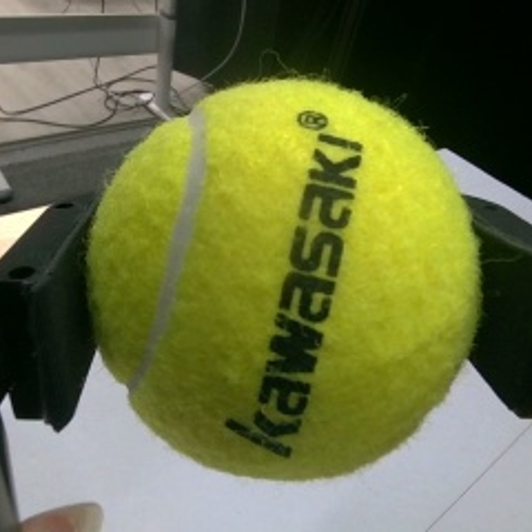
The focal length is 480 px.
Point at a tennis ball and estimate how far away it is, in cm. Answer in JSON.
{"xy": [282, 271], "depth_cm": 6.8}
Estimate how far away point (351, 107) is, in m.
0.078
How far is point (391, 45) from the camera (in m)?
1.440
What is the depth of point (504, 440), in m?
0.327
